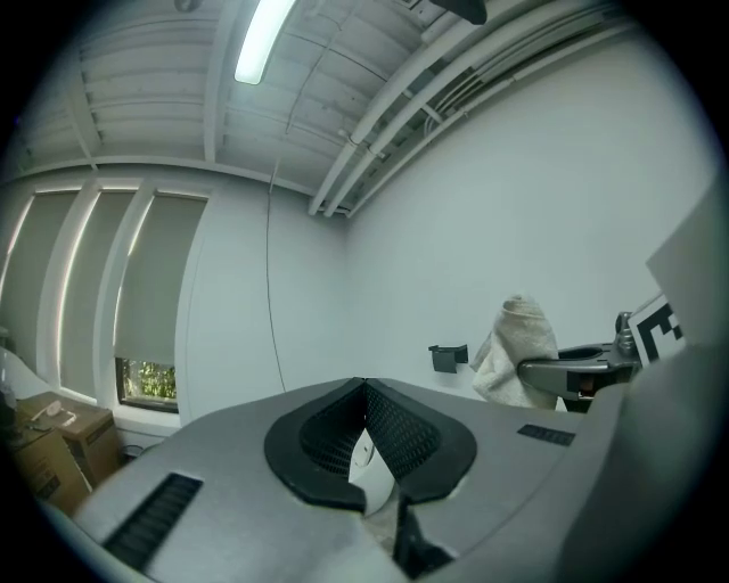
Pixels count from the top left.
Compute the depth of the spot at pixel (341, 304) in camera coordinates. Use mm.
Maybe 1909 mm.
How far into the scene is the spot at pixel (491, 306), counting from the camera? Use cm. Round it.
I'd estimate 76 cm.
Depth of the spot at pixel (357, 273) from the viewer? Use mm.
That's 1846 mm.
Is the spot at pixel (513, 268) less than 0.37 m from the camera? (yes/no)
no
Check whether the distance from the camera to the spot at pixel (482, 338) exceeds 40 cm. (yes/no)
yes
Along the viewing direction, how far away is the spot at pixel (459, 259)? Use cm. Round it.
About 93 cm from the camera.
